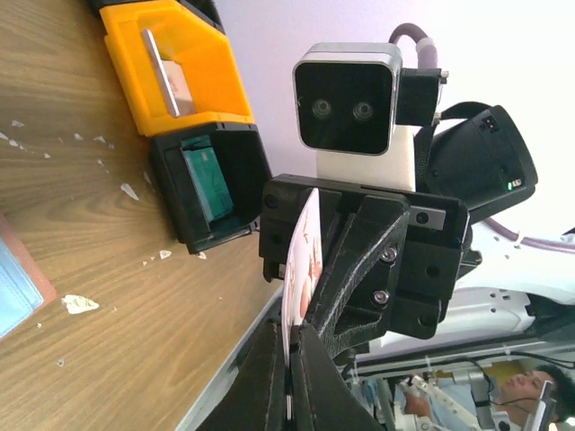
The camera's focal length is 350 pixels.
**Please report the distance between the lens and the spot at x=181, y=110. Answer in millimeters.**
~439 mm

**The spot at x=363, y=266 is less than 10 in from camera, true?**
yes

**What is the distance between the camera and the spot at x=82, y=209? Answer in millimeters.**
~272 mm

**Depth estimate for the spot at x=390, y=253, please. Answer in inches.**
~6.0 in

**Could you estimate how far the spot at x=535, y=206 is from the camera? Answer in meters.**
~0.673 m

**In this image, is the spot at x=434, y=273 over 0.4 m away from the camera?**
no

